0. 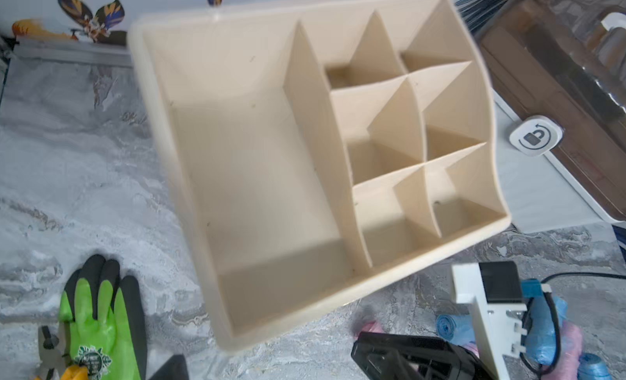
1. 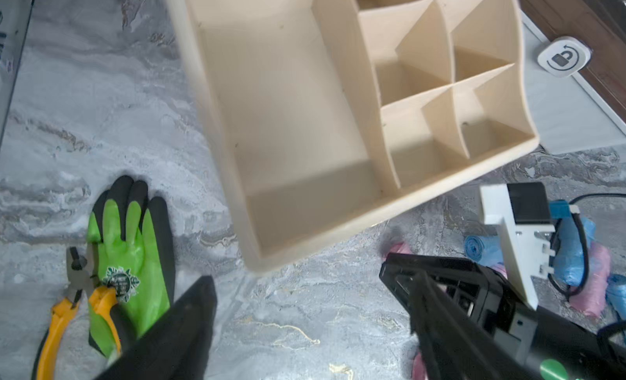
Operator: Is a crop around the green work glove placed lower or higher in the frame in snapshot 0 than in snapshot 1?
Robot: Lower.
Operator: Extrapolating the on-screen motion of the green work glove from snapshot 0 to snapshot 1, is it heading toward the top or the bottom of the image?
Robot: The top.
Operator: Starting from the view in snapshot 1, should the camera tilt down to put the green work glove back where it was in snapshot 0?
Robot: No.
